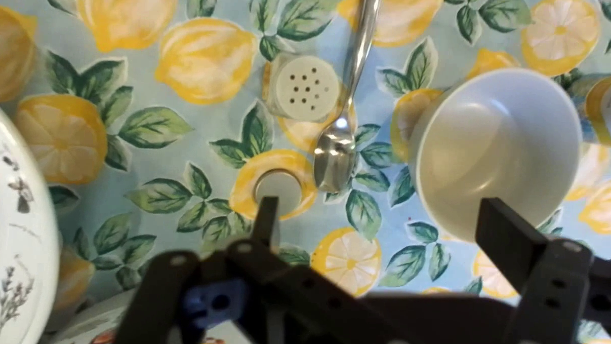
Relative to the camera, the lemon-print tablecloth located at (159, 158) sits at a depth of 32.1 centimetres.
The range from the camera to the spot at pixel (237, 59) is 31.0 centimetres.
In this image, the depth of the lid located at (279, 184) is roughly 33.6 centimetres.
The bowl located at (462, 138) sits 34.5 centimetres from the camera.
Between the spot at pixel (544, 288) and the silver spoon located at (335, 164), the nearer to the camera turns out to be the spot at pixel (544, 288).
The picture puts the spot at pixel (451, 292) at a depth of 39.2 centimetres.
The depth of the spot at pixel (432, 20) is 32.4 centimetres.
